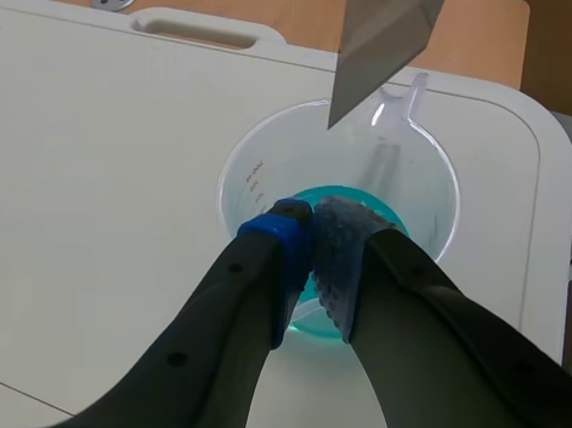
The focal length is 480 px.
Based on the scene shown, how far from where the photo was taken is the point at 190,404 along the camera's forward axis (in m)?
0.06

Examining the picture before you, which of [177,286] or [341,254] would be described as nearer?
[341,254]

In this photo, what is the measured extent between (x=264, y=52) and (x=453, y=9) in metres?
0.41

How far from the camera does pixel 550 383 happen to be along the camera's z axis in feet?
0.21

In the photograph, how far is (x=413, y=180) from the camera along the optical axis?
22.4 centimetres

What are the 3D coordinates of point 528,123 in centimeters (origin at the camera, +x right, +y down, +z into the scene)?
(15.2, -5.7, 30.2)

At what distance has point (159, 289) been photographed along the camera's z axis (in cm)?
26.9

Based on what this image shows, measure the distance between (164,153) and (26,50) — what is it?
0.17 m

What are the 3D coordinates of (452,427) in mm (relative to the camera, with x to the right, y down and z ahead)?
(25, 32, 73)

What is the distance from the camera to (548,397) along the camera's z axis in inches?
2.44

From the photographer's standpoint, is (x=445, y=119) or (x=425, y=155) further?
(x=445, y=119)

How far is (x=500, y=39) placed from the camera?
0.61 meters

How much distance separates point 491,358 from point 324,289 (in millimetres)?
58

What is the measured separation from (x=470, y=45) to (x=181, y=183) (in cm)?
47.6

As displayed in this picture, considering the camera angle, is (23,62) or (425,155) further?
(23,62)

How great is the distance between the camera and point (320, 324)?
0.23m

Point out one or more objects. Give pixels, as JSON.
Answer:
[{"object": "beaker", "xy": [241, 175]}]

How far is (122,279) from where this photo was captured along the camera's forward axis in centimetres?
27.4
